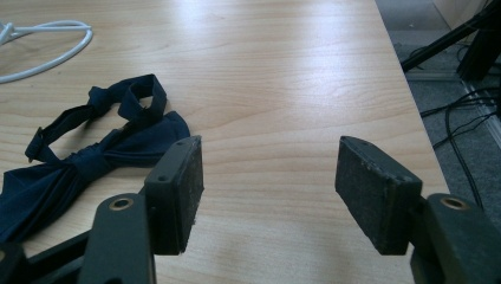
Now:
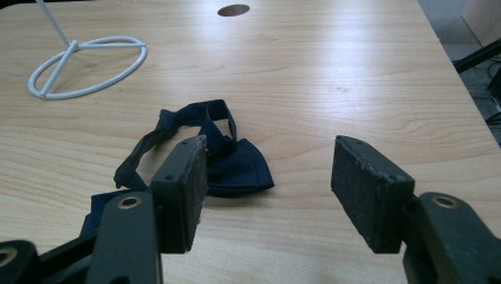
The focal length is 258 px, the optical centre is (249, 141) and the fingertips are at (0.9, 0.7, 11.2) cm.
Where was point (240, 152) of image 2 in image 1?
[163, 123]
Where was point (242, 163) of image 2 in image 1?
[163, 133]
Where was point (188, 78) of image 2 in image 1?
[131, 58]
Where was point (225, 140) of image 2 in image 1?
[142, 110]
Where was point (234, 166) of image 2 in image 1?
[154, 135]
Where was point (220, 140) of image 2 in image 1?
[137, 110]
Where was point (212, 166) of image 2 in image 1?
[131, 136]
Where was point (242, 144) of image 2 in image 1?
[169, 116]
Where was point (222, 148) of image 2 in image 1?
[144, 119]
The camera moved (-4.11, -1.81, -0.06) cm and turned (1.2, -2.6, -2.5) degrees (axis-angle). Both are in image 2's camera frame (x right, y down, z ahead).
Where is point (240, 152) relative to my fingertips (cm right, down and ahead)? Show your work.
Match in image 1: (163, 123)
Lens distortion: small
Without the rotation = (163, 123) rotated by (-1.2, 2.6, 2.5) degrees = (177, 125)
Parallax in x = 177 - 240 = -63 px
Pixels from centre = 177 - 249 = -72 px
Depth = (focal length * move right - pixels from centre * move ahead) / parallax = (258 * (-4.11) - (-72) * (-0.06)) / (-63) = (-1060.38 - 4.32) / (-63) = -1064.7 / (-63) = 16.9 cm
Right of the camera = (x - centre x) * depth / focal length = (240 - 249) * 16.9 / 258 = -0.6 cm
Down from the camera = (y - centre y) * depth / focal length = (152 - 141) * 16.9 / 258 = 0.7 cm
Offset = (right, down, depth) - fingertips = (-0.6, 0.7, 16.9) - (0.9, 0.7, 11.2) = (-1.5, 0.0, 5.7) cm
Would closing now pinch that exact spot? no
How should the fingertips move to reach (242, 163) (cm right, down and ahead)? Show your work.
Match in image 1: (163, 133)
Lens distortion: small
Without the rotation = (163, 133) rotated by (-1.2, 2.6, 2.5) degrees = (176, 135)
Parallax in x = 176 - 242 = -66 px
Pixels from centre = 176 - 249 = -73 px
Depth = (focal length * move right - pixels from centre * move ahead) / parallax = (258 * (-4.11) - (-73) * (-0.06)) / (-66) = (-1060.38 - 4.38) / (-66) = -1064.76 / (-66) = 16.1 cm
Right of the camera = (x - centre x) * depth / focal length = (242 - 249) * 16.1 / 258 = -0.4 cm
Down from the camera = (y - centre y) * depth / focal length = (163 - 141) * 16.1 / 258 = 1.4 cm
Offset = (right, down, depth) - fingertips = (-0.4, 1.4, 16.1) - (0.9, 0.7, 11.2) = (-1.3, 0.7, 4.9) cm
Would closing now pinch that exact spot? no
